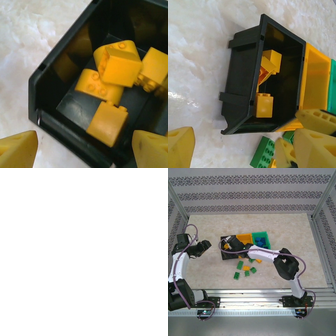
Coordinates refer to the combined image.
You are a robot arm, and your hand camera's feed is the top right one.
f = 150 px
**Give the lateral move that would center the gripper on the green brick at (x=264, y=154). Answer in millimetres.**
42mm right

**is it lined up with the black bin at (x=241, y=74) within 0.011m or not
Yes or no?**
no

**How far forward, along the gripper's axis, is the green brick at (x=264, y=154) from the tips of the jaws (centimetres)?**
14.3cm

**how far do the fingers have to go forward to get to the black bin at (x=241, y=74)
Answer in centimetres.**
14.4cm

